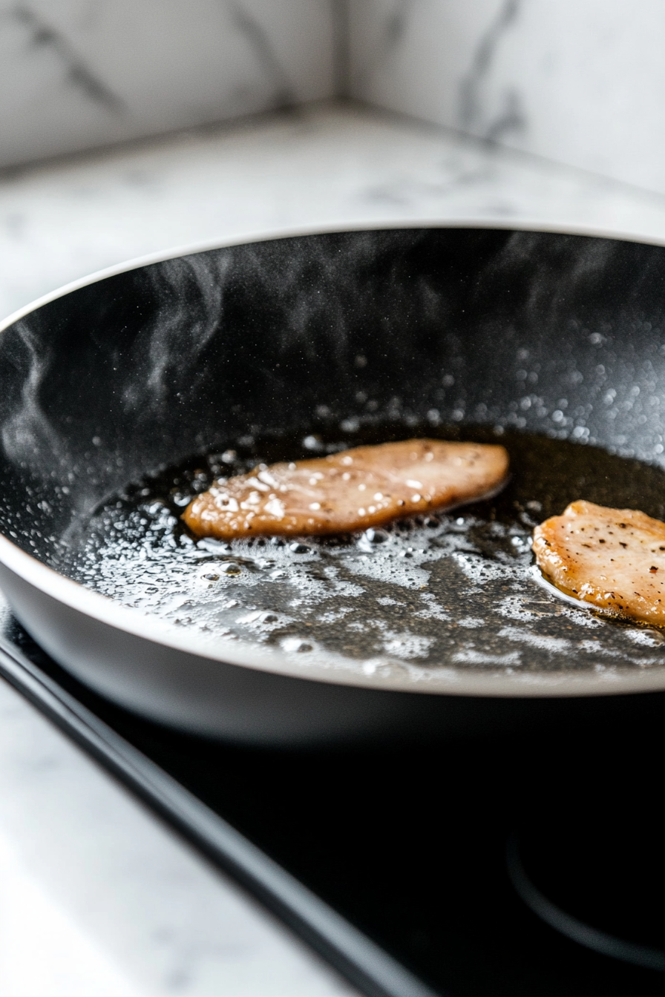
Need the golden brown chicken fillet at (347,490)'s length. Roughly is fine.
5 in
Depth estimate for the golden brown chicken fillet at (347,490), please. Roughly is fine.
24 in
